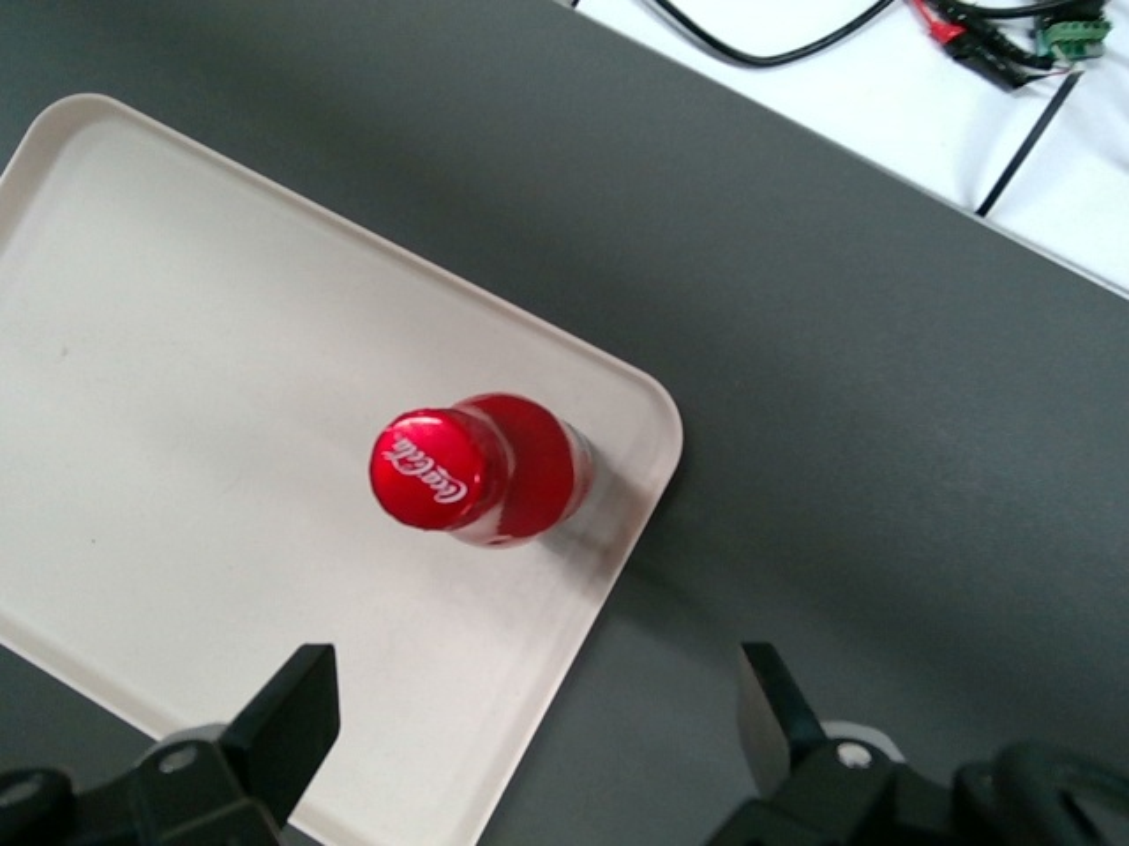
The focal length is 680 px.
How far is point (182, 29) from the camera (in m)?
0.367
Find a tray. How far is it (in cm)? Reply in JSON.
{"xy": [214, 342], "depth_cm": 35.3}
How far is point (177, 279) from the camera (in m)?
0.357
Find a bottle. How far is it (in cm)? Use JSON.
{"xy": [491, 471], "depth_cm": 19.1}
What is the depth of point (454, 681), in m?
0.331
